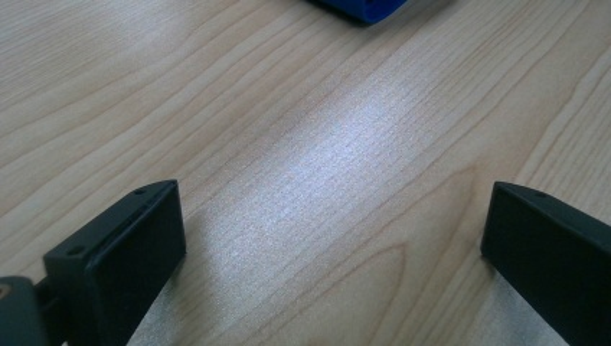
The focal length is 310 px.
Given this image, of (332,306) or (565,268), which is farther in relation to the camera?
(332,306)

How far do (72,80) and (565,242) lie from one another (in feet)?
0.56

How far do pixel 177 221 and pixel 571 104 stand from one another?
15.1 cm

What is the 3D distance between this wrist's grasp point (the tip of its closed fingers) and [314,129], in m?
0.03

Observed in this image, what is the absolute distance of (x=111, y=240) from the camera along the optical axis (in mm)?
59

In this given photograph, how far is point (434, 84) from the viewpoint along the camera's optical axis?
12.8cm

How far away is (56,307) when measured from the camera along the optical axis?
53 millimetres

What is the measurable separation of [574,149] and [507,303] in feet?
0.22

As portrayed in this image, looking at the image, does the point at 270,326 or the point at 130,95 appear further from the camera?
the point at 130,95

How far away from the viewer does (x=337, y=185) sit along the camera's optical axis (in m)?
0.11

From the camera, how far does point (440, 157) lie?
113 millimetres

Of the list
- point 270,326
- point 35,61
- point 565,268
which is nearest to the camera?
point 565,268

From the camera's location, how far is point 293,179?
0.356 ft

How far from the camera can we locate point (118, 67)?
0.432 feet

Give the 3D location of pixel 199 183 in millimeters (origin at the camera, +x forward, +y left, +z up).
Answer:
(107, 36, -4)

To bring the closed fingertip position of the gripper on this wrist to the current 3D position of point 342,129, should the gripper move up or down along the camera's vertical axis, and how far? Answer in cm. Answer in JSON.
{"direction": "up", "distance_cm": 2.4}

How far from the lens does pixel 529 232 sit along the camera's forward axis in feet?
0.23

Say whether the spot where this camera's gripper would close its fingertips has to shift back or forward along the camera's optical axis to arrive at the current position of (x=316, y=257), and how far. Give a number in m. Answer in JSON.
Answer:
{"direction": "back", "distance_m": 0.017}

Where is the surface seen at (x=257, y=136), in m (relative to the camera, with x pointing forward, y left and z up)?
(0.116, 0.018, 0.014)

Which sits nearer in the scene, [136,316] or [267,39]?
[136,316]

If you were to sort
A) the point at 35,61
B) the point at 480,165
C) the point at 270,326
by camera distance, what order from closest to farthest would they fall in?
the point at 270,326
the point at 480,165
the point at 35,61

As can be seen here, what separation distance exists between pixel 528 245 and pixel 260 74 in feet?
0.36

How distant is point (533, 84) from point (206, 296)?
14.8 cm

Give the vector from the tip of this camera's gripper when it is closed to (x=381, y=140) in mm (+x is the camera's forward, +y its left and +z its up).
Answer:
(2, -18, 20)

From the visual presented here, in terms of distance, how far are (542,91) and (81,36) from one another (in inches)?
7.90

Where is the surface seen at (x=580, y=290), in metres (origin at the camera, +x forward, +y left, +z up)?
(0.061, -0.054, -0.023)

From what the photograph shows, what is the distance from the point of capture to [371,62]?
13.4cm
